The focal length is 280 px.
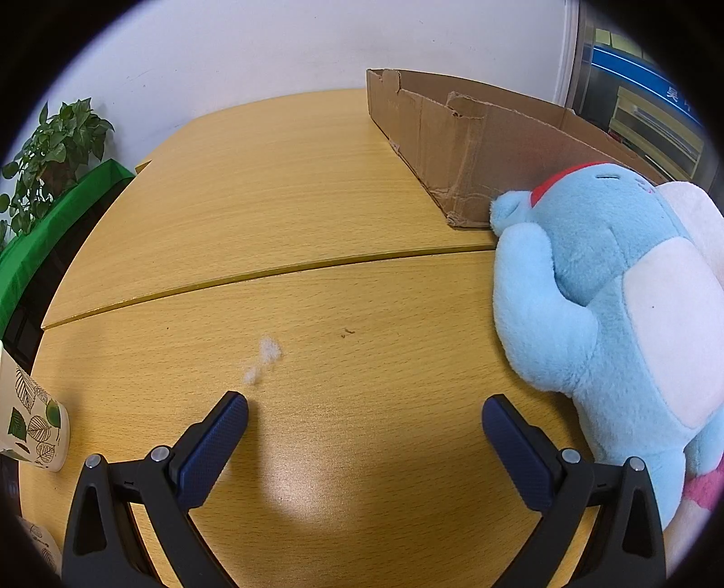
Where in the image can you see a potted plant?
(50,149)

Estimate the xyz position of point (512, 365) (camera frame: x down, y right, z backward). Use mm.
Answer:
(24, 67, -111)

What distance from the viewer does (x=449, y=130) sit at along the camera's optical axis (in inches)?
5.52

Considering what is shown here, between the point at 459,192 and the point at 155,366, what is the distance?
8.21 inches

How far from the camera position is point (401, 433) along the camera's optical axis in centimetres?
10.6

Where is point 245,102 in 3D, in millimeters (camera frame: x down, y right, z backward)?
(-611, -343, -587)

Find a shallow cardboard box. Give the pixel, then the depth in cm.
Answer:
[475, 149], 12.8 cm

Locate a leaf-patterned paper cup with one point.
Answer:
[32,421]

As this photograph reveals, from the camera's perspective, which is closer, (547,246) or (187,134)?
(547,246)

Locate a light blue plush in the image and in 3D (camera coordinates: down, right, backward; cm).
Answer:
(602, 290), at (-0.9, 9.7, -8.2)

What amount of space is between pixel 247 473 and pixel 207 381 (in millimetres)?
50

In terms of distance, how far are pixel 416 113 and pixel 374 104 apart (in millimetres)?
169

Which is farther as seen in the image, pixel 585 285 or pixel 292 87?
pixel 292 87

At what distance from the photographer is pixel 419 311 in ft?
0.467

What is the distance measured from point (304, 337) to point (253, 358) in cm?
2.7

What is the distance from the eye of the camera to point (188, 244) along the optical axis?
0.182 metres

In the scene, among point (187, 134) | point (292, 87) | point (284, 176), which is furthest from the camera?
point (292, 87)

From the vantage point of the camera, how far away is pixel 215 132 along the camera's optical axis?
0.393 meters

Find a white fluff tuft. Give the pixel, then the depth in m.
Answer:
(267, 353), 0.128 m

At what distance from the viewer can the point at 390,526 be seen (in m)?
0.083

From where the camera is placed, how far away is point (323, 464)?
3.89 inches

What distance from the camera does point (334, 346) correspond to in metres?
0.131
